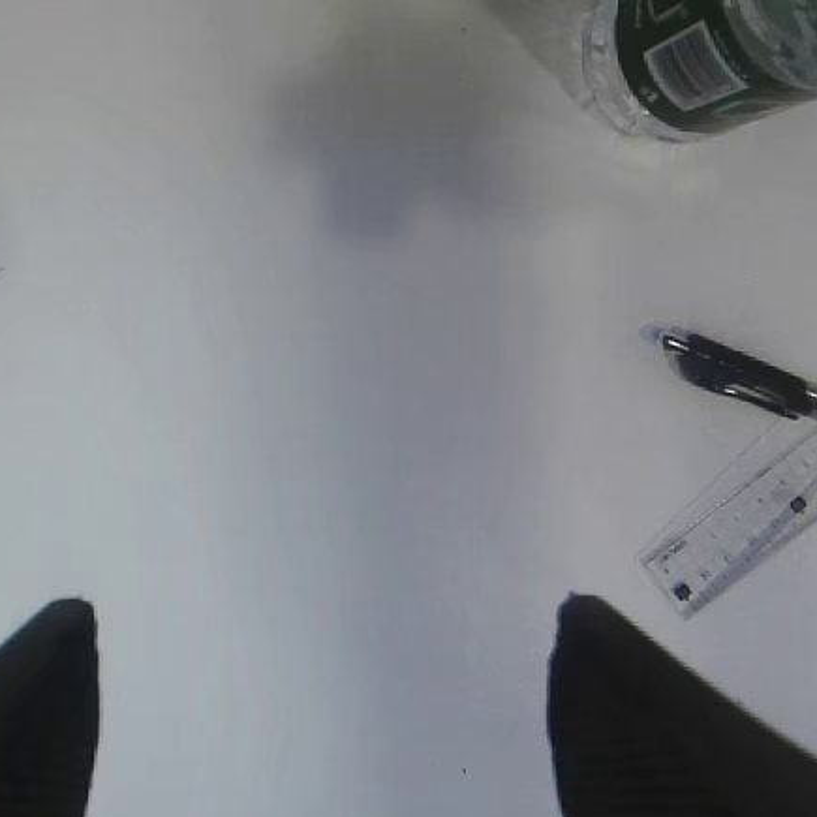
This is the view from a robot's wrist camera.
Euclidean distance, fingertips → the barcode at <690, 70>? 8.1 in
